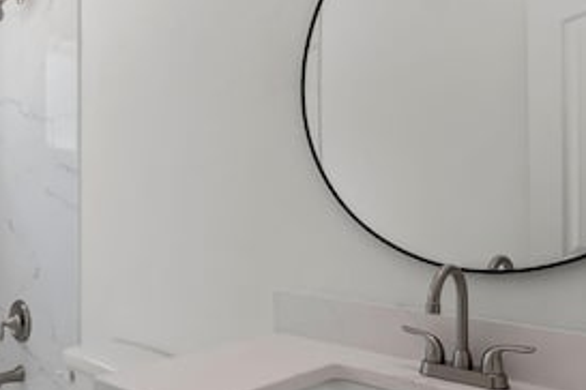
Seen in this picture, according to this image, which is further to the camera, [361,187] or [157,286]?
[157,286]

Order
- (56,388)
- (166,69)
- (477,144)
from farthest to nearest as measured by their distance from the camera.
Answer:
(56,388)
(166,69)
(477,144)

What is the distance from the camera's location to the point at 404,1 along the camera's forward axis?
1312 millimetres

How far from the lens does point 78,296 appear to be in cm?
209

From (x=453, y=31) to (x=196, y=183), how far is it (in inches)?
30.6

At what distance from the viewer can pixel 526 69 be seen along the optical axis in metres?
1.17

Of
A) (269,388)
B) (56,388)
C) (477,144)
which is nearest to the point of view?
(269,388)

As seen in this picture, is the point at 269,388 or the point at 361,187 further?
the point at 361,187

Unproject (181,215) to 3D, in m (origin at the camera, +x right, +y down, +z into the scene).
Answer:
(-0.33, 0.06, 1.73)

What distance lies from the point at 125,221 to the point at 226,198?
18.7 inches

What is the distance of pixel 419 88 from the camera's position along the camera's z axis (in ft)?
4.23

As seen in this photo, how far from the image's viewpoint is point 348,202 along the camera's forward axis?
1357 mm

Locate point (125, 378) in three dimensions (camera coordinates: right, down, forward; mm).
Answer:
(-294, 320, 1017)

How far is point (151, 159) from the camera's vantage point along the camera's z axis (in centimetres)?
182

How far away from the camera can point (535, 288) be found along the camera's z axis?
1.15 metres

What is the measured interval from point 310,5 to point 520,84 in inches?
20.9

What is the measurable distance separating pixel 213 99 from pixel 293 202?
40 centimetres

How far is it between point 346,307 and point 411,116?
1.39 ft

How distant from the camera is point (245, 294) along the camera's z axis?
5.13 feet

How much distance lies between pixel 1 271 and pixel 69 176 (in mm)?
719

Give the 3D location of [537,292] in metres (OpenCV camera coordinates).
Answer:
(0.42, 0.18, 1.15)

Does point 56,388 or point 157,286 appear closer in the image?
point 157,286

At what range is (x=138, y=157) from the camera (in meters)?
1.87
